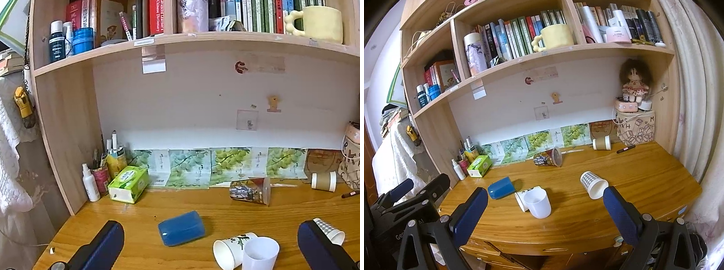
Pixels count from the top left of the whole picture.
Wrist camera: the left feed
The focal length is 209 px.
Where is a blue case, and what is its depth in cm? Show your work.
Position in the image: (182, 228)
Edges: (177, 215), (186, 243)
Apparent size = √((186 − 177)² + (243 − 215)²) = 29 px
Actual size ≈ 6.8 cm
Depth = focal length × actual size / apparent size = 209 × 6.8 / 29 = 49.0 cm
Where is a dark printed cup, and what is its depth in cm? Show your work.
Position in the image: (251, 191)
Edges: (228, 189), (270, 191)
Apparent size = √((270 − 228)² + (191 − 189)²) = 42 px
Actual size ≈ 12.1 cm
Depth = focal length × actual size / apparent size = 209 × 12.1 / 42 = 60.2 cm
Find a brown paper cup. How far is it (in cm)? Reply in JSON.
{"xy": [324, 180], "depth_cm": 60.8}
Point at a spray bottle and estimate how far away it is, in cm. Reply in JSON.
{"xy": [91, 182], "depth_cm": 59.8}
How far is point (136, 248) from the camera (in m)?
0.451
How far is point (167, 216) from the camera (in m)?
0.562
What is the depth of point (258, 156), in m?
0.737
